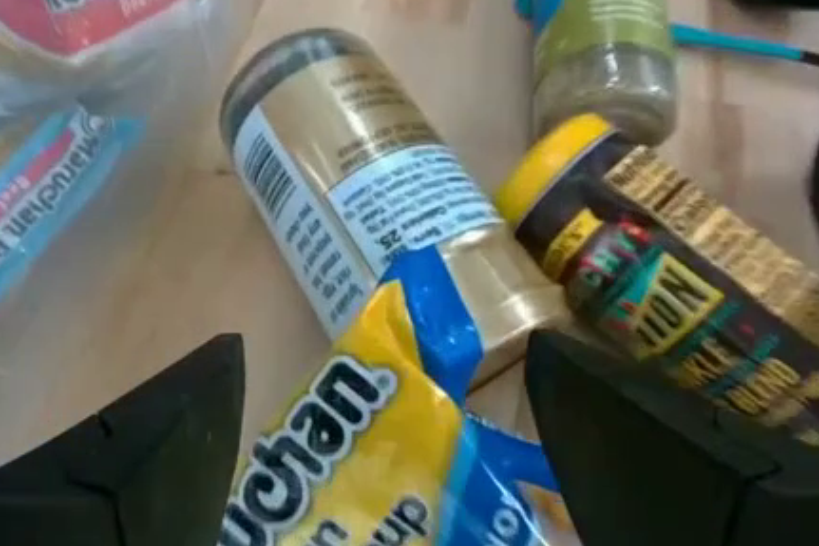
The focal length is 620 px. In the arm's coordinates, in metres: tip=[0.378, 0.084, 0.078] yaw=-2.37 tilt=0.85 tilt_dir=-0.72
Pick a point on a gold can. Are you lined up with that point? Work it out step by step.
Gold can: at (363, 189)
Spot straight below the gripper: (398, 463)
Gap right in the image ≈ -0.006 m
Gap up in the image ≈ 0.058 m
Image right, in the arm's axes = (cos(yaw), sin(yaw)) = (cos(-2.37), sin(-2.37)) = (-0.717, -0.697)
Image up, in the arm's axes = (-sin(yaw), cos(yaw)) = (0.697, -0.717)
Move = gap right · image right + gap up · image up = -0.006 · (-0.717, -0.697) + 0.058 · (0.697, -0.717) = (0.045, -0.037) m
Goal = tip + move = (0.378, 0.084) + (0.045, -0.037) = (0.423, 0.047) m
Length of the move = √(0.045² + (-0.037)²) = 0.058 m
Lined up (within 0.02 m)? 0.058 ≥ 0.02, so no
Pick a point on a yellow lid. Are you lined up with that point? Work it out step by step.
Yellow lid: at (555, 164)
Spot straight below the gripper: (398, 463)
Gap right in the image ≈ 0.050 m
Gap up in the image ≈ 0.077 m
Image right, in the arm's axes = (cos(yaw), sin(yaw)) = (cos(-2.37), sin(-2.37)) = (-0.717, -0.697)
Image up, in the arm's axes = (-sin(yaw), cos(yaw)) = (0.697, -0.717)
Move = gap right · image right + gap up · image up = 0.050 · (-0.717, -0.697) + 0.077 · (0.697, -0.717) = (0.018, -0.090) m
Goal = tip + move = (0.378, 0.084) + (0.018, -0.090) = (0.396, -0.006) m
Length of the move = √(0.018² + (-0.090)²) = 0.092 m
Lined up (within 0.02 m)? 0.092 ≥ 0.02, so no
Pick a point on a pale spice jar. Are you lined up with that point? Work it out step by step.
Pale spice jar: at (601, 18)
Spot straight below the gripper: (398, 463)
Gap right in the image ≈ 0.073 m
Gap up in the image ≈ 0.134 m
Image right, in the arm's axes = (cos(yaw), sin(yaw)) = (cos(-2.37), sin(-2.37)) = (-0.717, -0.697)
Image up, in the arm's axes = (-sin(yaw), cos(yaw)) = (0.697, -0.717)
Move = gap right · image right + gap up · image up = 0.073 · (-0.717, -0.697) + 0.134 · (0.697, -0.717) = (0.041, -0.147) m
Goal = tip + move = (0.378, 0.084) + (0.041, -0.147) = (0.419, -0.063) m
Length of the move = √(0.041² + (-0.147)²) = 0.153 m
Lined up (within 0.02 m)? 0.153 ≥ 0.02, so no
